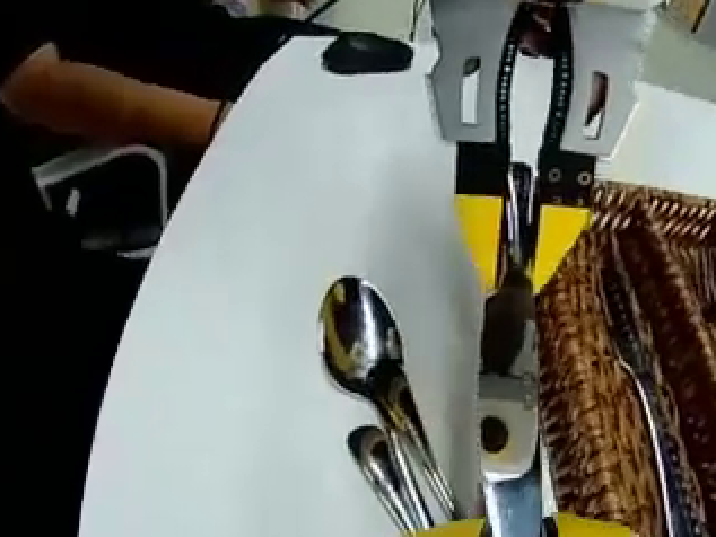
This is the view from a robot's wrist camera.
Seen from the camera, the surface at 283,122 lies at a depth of forty-two centimetres.
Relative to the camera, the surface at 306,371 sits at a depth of twenty-five centimetres.
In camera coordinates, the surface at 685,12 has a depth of three hundred thirty-one centimetres.
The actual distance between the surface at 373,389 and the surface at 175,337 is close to twelve centimetres.
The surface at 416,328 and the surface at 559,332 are eight centimetres apart.
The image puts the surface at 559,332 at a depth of twenty-two centimetres.
